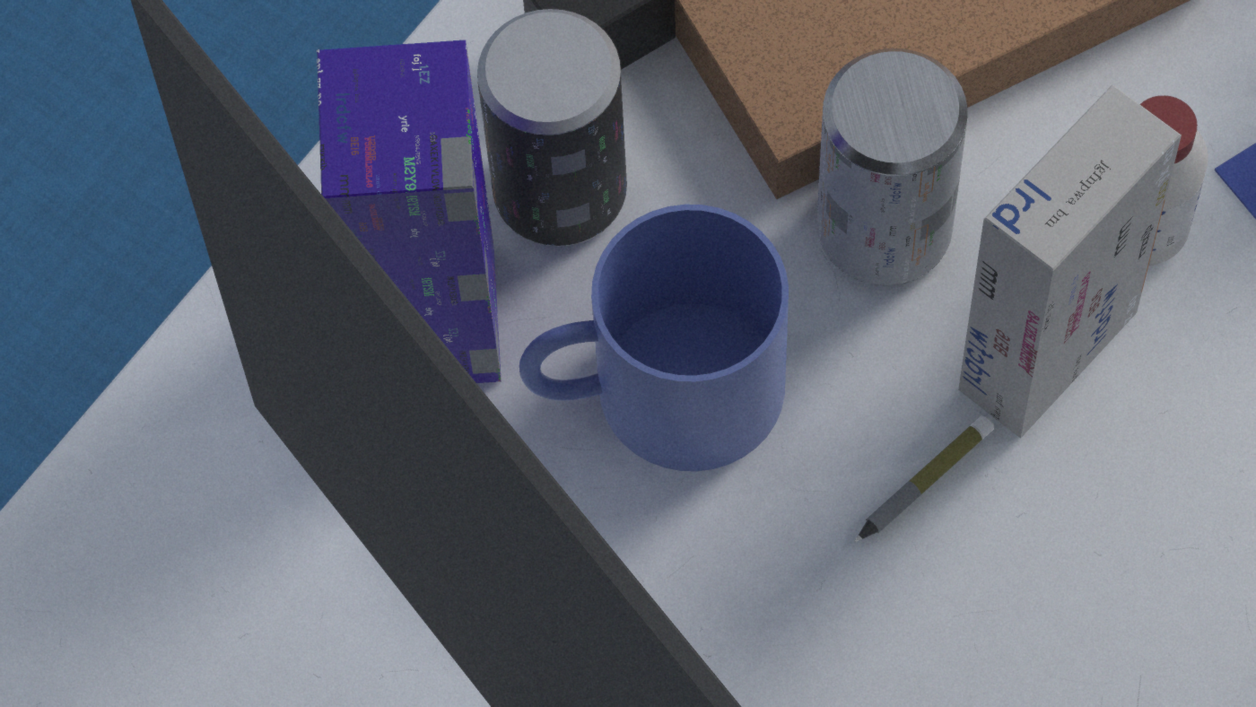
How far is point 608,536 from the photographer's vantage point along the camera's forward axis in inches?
63.32

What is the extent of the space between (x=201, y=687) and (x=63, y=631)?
7.2 centimetres

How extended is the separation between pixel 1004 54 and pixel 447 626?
44.7cm

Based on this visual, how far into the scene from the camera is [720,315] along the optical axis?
1.651m

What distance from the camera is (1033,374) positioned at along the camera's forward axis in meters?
1.557

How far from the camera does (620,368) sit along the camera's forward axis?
154.7 centimetres

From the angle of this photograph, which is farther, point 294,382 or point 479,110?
point 479,110

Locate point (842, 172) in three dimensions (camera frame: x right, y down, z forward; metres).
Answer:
(0.098, -0.083, 1.572)

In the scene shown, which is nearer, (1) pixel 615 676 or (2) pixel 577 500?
(1) pixel 615 676

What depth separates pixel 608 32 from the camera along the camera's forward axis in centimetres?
167.3

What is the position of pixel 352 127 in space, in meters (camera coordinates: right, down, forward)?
(-0.119, -0.097, 1.475)

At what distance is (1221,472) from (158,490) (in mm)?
502

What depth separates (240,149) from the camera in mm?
1177

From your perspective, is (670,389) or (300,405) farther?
(670,389)

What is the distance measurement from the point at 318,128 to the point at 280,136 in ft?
0.095

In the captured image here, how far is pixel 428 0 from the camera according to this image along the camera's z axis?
2622 mm

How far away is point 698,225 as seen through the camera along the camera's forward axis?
157.8cm

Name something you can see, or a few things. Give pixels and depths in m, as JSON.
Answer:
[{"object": "can", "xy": [553, 126], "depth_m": 1.564}, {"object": "mug", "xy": [681, 323], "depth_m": 1.649}]
